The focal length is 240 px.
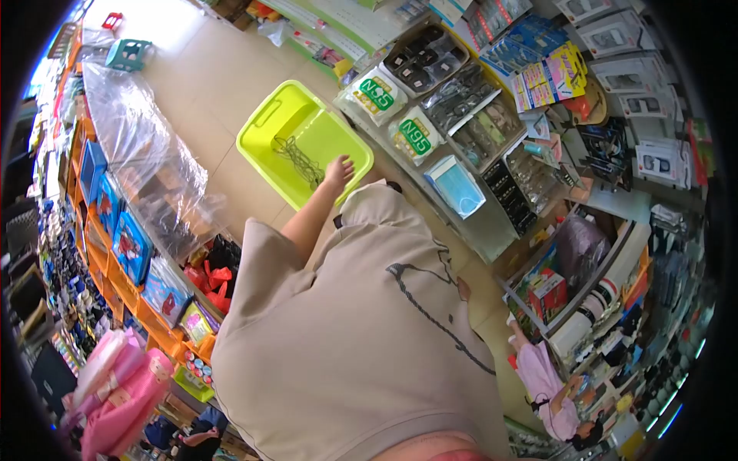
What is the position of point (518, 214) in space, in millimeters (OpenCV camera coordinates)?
(531, -55, 683)

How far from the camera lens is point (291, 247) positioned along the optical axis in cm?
42.2

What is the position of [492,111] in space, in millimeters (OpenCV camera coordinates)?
(430, -398, 633)

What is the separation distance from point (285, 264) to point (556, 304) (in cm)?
196.7

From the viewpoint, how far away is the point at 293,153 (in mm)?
1111

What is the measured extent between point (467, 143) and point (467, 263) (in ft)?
4.091

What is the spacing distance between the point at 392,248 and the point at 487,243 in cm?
54.2

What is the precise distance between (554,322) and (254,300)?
144.4cm

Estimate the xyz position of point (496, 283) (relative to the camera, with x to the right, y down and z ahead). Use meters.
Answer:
(1.103, 0.440, 1.716)

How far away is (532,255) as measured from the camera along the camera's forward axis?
151.4cm

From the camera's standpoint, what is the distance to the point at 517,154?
0.633 metres

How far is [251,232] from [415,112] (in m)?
0.536

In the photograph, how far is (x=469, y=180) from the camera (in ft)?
2.168

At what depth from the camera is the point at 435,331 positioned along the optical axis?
0.796 feet

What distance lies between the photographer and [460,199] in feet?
2.245

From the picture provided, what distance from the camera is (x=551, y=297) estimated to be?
1274mm

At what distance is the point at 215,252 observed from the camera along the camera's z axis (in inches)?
54.89

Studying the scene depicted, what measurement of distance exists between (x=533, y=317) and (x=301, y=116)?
5.938 ft
